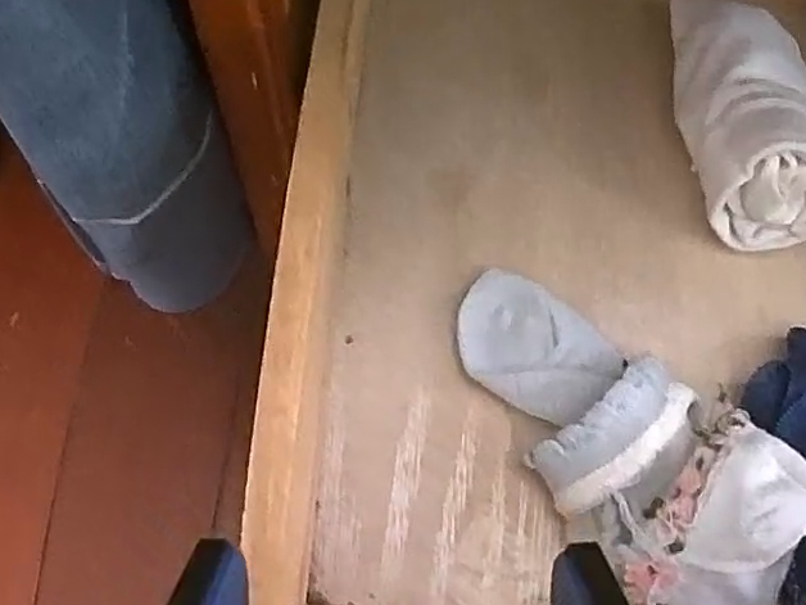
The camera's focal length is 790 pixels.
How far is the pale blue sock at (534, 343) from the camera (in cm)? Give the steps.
Actual span: about 3.9 cm
Edges: (497, 397), (564, 302)
Span in the image = sqrt((564 - 497)^2 + (397 - 302)^2) = 116 px
Distance = focal length * actual span / span in the image = 790 * 3.9 / 116 = 26.6 cm
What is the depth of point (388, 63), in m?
0.28
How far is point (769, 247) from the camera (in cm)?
25.6
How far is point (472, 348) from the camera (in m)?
0.25
